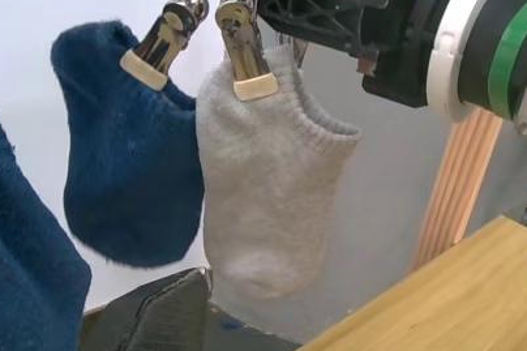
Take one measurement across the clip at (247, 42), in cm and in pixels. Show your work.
True size ≈ 1.3 cm
Endpoints: (227, 49), (260, 39)
Size in the image = √((260 − 227)² + (49 − 39)²) = 34 px
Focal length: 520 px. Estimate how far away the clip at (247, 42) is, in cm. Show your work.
Distance = focal length × true size / size in the image = 520 × 1.3 / 34 = 19.9 cm
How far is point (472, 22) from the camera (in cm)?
18.1
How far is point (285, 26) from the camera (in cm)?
20.6
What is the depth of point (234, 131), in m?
0.234
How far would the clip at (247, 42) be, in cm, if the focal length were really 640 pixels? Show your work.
Distance = focal length × true size / size in the image = 640 × 1.3 / 34 = 24.5 cm
